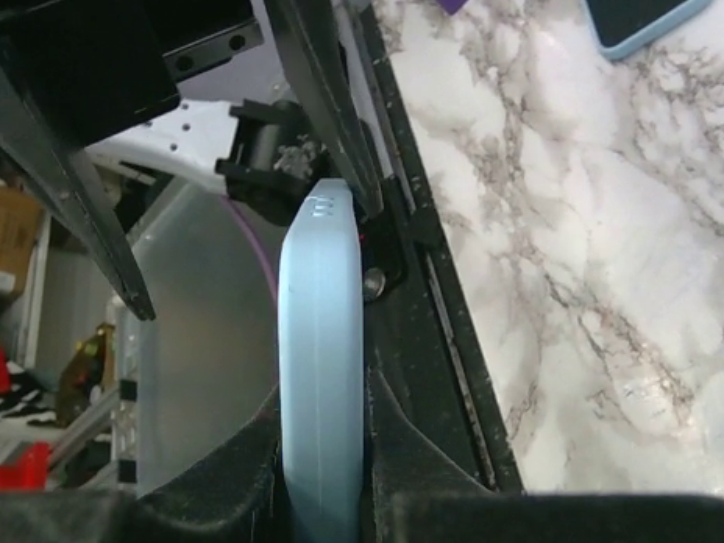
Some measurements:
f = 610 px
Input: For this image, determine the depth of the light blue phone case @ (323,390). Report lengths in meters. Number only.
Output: 0.083
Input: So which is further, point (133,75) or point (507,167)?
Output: point (507,167)
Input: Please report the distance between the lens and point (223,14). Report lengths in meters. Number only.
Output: 0.209
